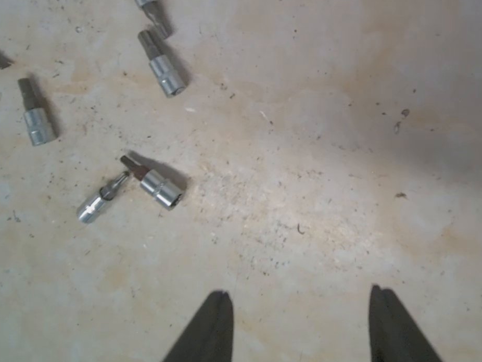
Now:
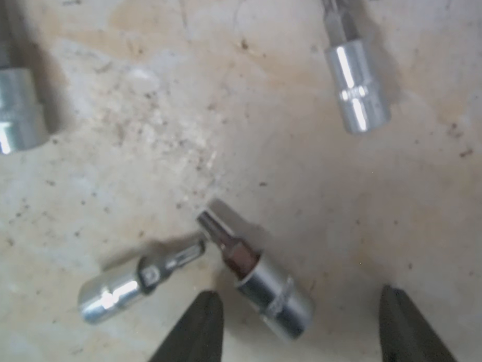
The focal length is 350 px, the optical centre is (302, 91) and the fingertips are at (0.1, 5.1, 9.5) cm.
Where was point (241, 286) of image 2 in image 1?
[141, 184]
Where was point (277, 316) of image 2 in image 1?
[159, 193]
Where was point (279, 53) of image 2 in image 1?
[139, 73]
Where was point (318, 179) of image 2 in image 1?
[171, 128]
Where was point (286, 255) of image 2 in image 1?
[168, 170]
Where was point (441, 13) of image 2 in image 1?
[199, 35]
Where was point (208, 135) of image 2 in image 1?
[120, 119]
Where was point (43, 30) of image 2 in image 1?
[47, 91]
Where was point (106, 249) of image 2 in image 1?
[90, 190]
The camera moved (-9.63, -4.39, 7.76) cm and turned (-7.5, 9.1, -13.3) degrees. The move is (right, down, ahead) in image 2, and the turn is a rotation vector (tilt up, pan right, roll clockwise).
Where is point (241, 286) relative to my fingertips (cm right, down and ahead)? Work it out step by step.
Same point in image 1: (141, 184)
Lens distortion: small
Without the rotation = (141, 184) rotated by (7.5, -9.1, 13.3) degrees = (59, 94)
Shift in y = 94 − 286 = -192 px
Pixels from centre = 94 − 91 = 3 px
Depth = (focal length × move down − pixels from centre × move ahead) ÷ shift = (350 × (-4.39) − 3 × 7.76) ÷ (-192) = (-1536.5 − 23.28) ÷ (-192) = -1559.78 ÷ (-192) = 8.1 cm
Right of the camera ≈ -1.4 cm
Down from the camera ≈ 4.2 cm
Offset = (right, down, depth) − fingertips = (-1.4, 4.2, 8.1) − (0.1, 5.1, 9.5) = (-1.5, -0.9, -1.4) cm
Between the fingers? maybe
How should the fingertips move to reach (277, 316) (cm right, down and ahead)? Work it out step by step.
Same point in image 1: (159, 193)
Lens distortion: small
Without the rotation = (159, 193) rotated by (7.5, -9.1, 13.3) degrees = (78, 108)
Shift in y = 108 − 316 = -208 px
Pixels from centre = 108 − 91 = 17 px
Depth = (focal length × move down − pixels from centre × move ahead) ÷ shift = (350 × (-4.39) − 17 × 7.76) ÷ (-208) = (-1536.5 − 131.92) ÷ (-208) = -1668.42 ÷ (-208) = 8.0 cm
Right of the camera ≈ -0.6 cm
Down from the camera ≈ 4.8 cm
Offset = (right, down, depth) − fingertips = (-0.6, 4.8, 8.0) − (0.1, 5.1, 9.5) = (-0.7, -0.3, -1.5) cm
Between the fingers? yes
